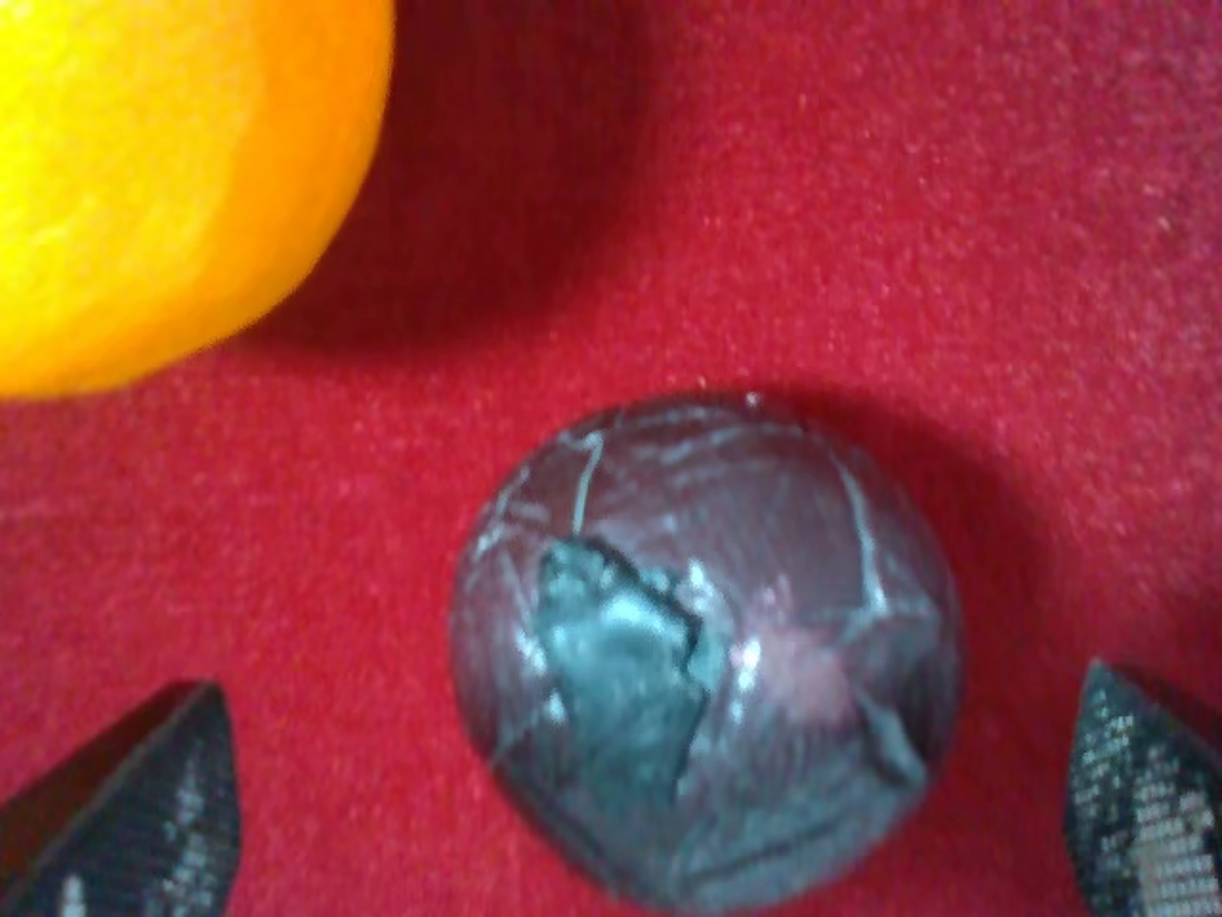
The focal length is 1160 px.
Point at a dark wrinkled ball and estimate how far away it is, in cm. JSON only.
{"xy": [707, 610], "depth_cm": 11.5}
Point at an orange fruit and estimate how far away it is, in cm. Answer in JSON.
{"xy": [188, 142], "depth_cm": 9.2}
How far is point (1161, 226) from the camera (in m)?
0.155
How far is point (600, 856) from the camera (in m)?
0.125
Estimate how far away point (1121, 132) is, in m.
0.152
